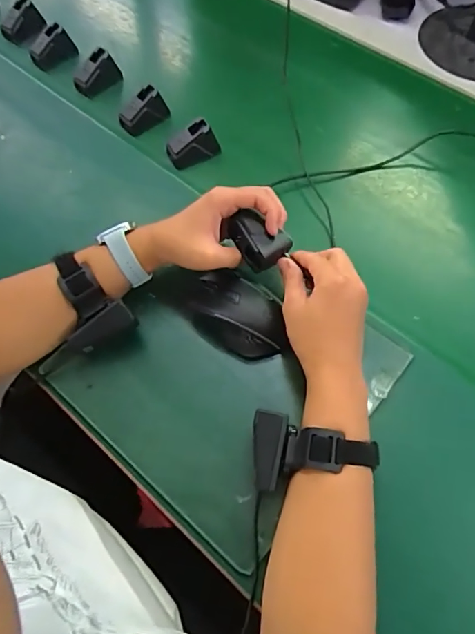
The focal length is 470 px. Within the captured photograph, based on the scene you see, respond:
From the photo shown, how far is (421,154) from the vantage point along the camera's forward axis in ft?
2.090

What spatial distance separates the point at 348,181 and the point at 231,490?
16.64 inches

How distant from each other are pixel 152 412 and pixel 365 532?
0.233 m

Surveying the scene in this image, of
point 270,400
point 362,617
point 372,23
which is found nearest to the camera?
point 362,617

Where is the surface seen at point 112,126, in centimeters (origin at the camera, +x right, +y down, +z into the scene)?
(-18.9, -29.0, 71.5)

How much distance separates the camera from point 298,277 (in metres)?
0.476

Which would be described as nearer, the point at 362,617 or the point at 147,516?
the point at 362,617

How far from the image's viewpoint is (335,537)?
0.390 meters

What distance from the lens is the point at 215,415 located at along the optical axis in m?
0.482

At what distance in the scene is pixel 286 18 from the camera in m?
0.811

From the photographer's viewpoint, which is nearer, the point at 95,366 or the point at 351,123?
the point at 95,366

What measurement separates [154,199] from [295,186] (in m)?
0.213

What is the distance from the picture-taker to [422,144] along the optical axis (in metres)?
0.636

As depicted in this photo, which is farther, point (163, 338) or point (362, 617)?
point (163, 338)

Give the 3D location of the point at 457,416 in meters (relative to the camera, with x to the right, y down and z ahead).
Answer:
(0.226, 0.103, 0.485)

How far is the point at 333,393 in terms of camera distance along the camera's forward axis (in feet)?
1.380

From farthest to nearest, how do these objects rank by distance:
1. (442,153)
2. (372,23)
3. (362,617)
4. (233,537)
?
1. (372,23)
2. (442,153)
3. (233,537)
4. (362,617)

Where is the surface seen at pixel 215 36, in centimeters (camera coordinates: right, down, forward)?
(-3.8, -49.1, 82.7)

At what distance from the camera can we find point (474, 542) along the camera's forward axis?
44.0cm

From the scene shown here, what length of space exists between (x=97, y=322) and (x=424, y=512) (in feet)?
1.237

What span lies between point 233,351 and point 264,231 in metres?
0.132

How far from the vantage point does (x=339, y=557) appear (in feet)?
1.263

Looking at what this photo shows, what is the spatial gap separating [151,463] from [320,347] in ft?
0.662
